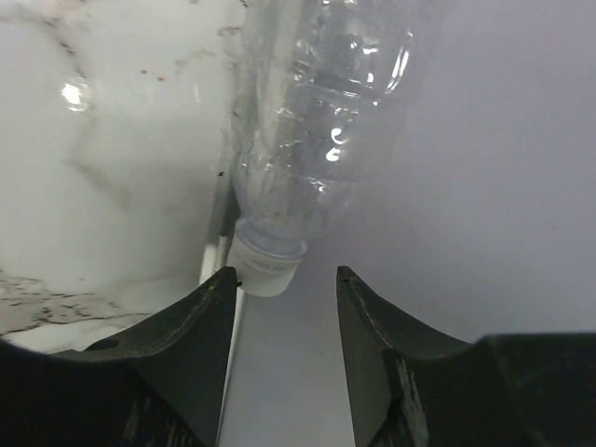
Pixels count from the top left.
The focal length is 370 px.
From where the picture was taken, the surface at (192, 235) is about 0.14 m away.
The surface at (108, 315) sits 0.13 m from the camera.
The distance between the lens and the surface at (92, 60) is 0.10 m.
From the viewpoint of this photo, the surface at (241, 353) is 0.20 m away.
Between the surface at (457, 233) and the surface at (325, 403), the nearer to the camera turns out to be the surface at (457, 233).
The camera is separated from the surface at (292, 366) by 0.19 m.
